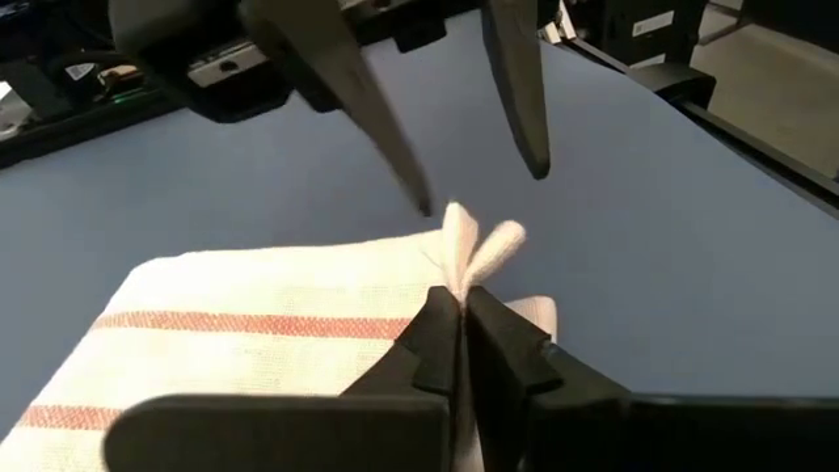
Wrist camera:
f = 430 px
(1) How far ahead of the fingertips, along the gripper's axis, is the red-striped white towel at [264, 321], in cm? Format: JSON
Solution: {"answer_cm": 3.8}
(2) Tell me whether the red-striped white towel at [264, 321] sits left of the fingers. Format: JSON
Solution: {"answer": true}
